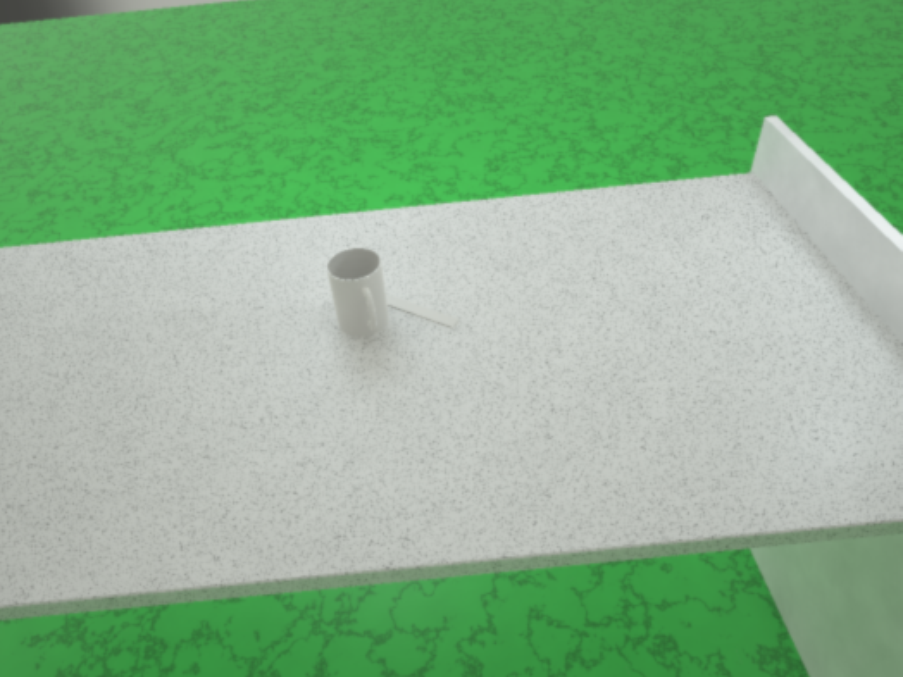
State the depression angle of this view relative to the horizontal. 42°
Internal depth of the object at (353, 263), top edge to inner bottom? 104 mm
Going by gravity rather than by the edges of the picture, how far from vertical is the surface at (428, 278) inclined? 90°
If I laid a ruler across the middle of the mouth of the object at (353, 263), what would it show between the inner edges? 77 mm
